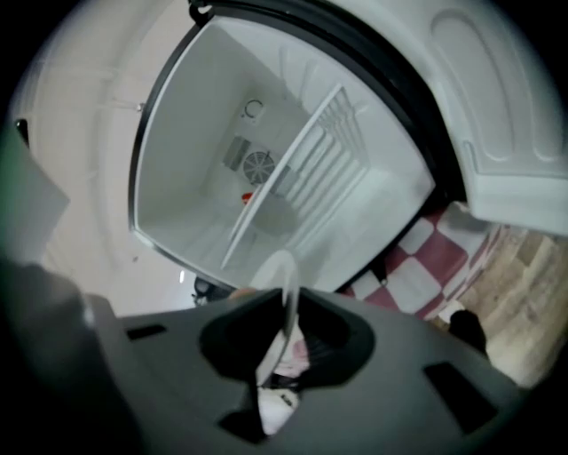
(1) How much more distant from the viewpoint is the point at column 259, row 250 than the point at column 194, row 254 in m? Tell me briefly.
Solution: Close to 0.122 metres.
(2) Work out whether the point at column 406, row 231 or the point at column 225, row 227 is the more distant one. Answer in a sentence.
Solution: I'd go with the point at column 225, row 227.
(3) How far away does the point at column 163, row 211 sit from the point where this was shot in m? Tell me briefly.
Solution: Maybe 0.227 metres.
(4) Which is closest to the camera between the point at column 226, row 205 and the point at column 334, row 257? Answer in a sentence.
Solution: I'd say the point at column 334, row 257.
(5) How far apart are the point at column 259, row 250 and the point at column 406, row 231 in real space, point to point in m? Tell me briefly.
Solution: Looks like 0.336 metres.
